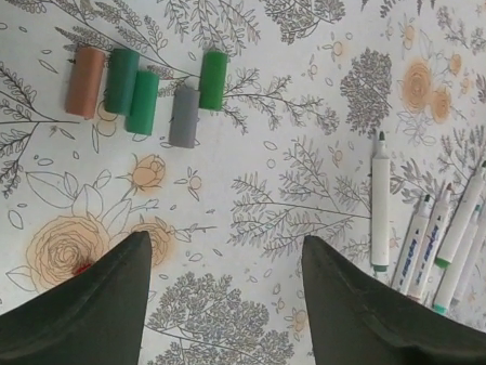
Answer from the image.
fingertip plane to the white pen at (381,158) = 6.2 inches
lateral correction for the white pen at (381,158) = right
